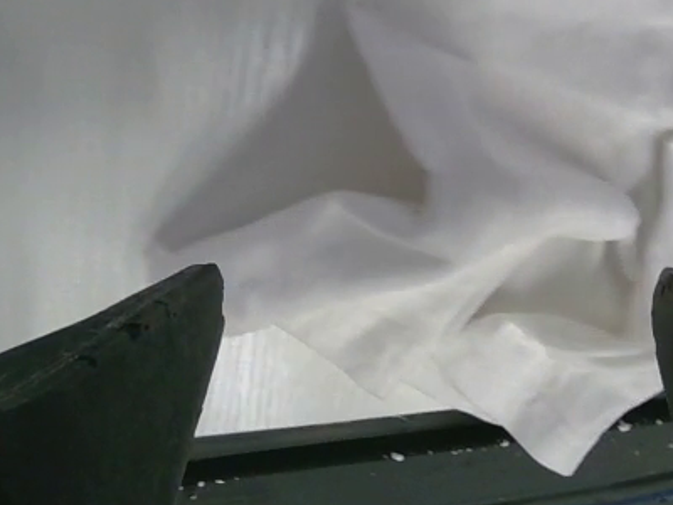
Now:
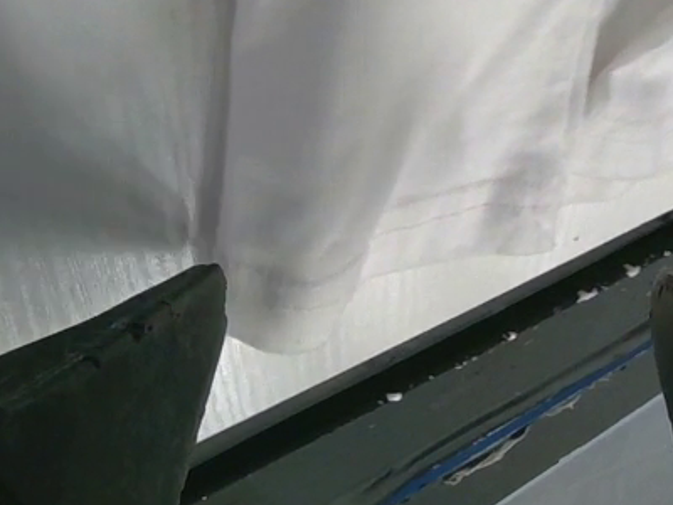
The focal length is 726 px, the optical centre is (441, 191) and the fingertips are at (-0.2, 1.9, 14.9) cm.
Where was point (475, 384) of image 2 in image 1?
[465, 474]
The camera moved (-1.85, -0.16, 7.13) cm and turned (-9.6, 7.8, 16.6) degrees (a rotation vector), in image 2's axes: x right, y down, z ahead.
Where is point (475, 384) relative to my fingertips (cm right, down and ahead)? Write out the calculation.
In image 1: (465, 474)
Lens distortion: small
Without the rotation = (465, 474) rotated by (9.6, -7.8, -16.6) degrees = (427, 339)
Disparity in x = 427 - 475 = -48 px
Pixels from centre = 427 - 441 = -14 px
Depth = (focal length * move right - pixels from centre * move ahead) / disparity = (726 * (-1.85) - (-14) * 7.13) / (-48) = (-1343.1 - (-99.82)) / (-48) = -1243.28 / (-48) = 25.9 cm
Right of the camera = (x - centre x) * depth / focal length = (475 - 441) * 25.9 / 726 = 1.2 cm
Down from the camera = (y - centre y) * depth / focal length = (384 - 191) * 25.9 / 726 = 6.9 cm
Offset = (right, down, depth) - fingertips = (1.2, 6.9, 25.9) - (-0.2, 1.9, 14.9) = (1.4, 5.0, 11.0) cm
Between the fingers? no
